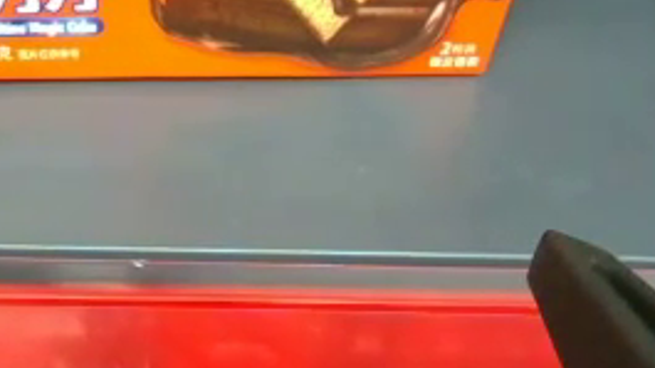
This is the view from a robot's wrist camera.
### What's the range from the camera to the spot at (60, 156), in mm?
206 millimetres

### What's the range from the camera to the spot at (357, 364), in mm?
198 millimetres

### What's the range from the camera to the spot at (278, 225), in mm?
200 millimetres

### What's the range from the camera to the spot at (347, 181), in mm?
215 millimetres

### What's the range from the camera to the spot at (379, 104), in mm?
238 millimetres

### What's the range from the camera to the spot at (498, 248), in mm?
205 millimetres

